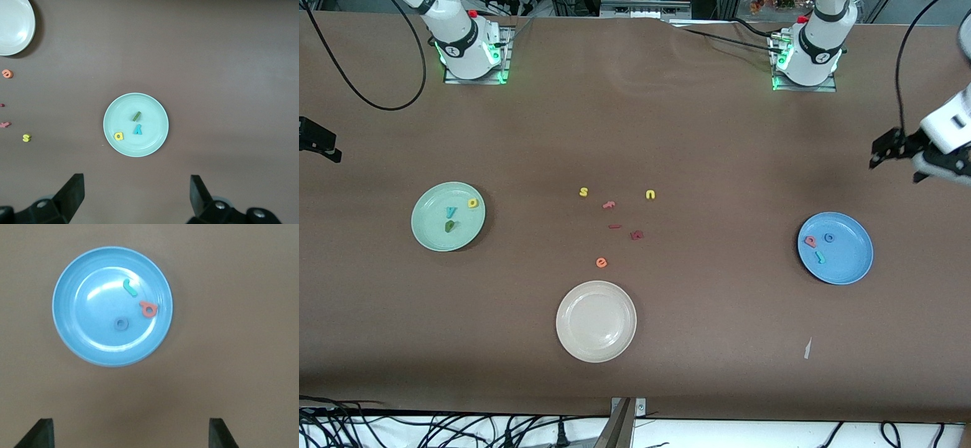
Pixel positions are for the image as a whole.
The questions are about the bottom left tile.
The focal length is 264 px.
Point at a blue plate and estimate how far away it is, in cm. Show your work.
Location: (89, 292)
Edges: (51, 306), (172, 306)
Size in pixels = 172 − 51 = 121 px
Real size ≈ 20.0 cm
Depth = focal length × real size / size in pixels = 264 × 20.0 / 121 = 43.6 cm
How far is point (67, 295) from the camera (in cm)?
44.4
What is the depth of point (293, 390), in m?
0.496
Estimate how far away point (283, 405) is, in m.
0.496
